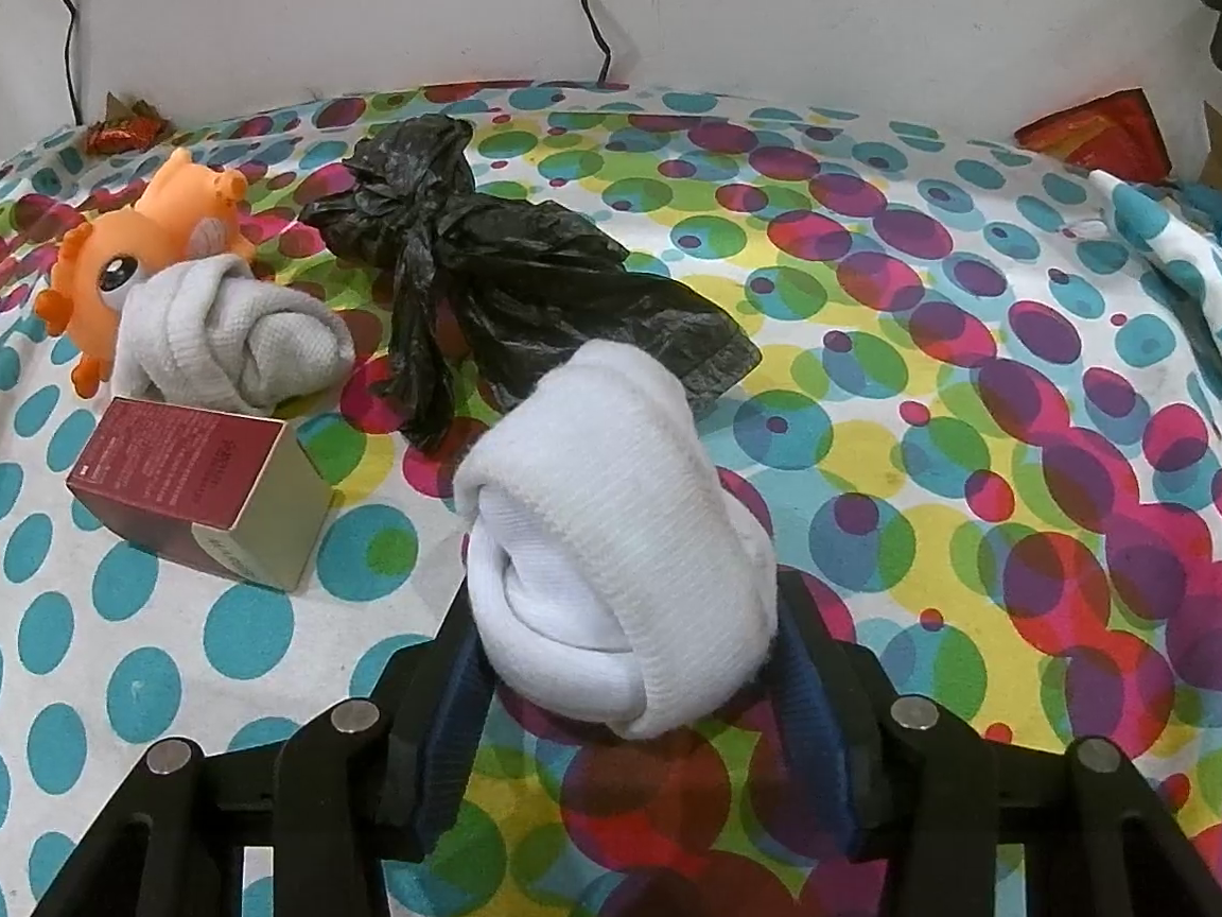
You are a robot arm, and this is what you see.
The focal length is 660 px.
1. I'm curious how wide the white towel at (x=616, y=576) is.
0.043 m
2. Judging from the image, how far is the orange toy at (x=186, y=212) from the white towel at (x=616, y=576)?
0.187 m
3. Can you see whether the white towel at (x=616, y=576) or the orange toy at (x=186, y=212) is farther from the camera?
the orange toy
